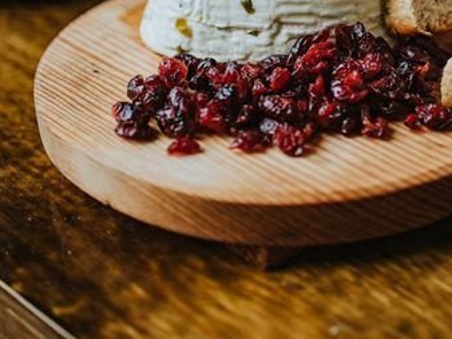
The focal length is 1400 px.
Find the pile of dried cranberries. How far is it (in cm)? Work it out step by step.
Position in the image: (289, 93)
Edges: (113, 114), (439, 77)
Size in pixels = sqrt((439 - 113)^2 + (114 - 77)^2) = 328 px
Physical size ≈ 12.1 cm
Distance = focal length * physical size / size in pixels = 1400 * 12.1 / 328 = 51.6 cm
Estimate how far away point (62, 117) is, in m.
0.518
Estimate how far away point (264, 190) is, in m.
0.474
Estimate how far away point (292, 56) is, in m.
0.531
